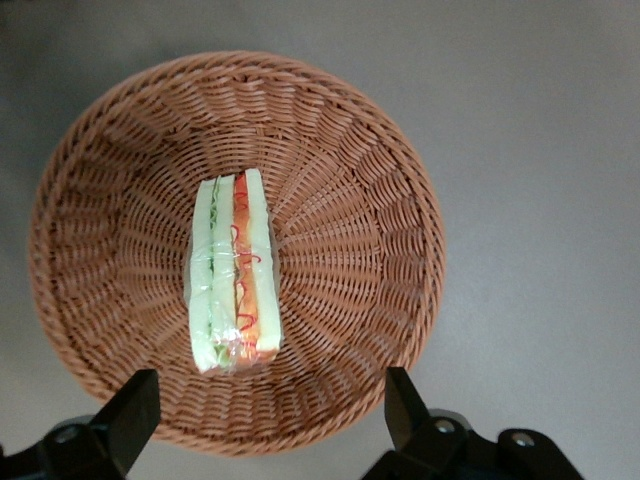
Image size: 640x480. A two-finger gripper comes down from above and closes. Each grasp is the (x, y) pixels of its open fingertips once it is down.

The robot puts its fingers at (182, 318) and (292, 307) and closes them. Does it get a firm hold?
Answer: Yes

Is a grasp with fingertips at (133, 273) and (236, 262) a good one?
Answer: No

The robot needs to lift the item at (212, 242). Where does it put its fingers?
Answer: [[177, 296], [290, 284]]

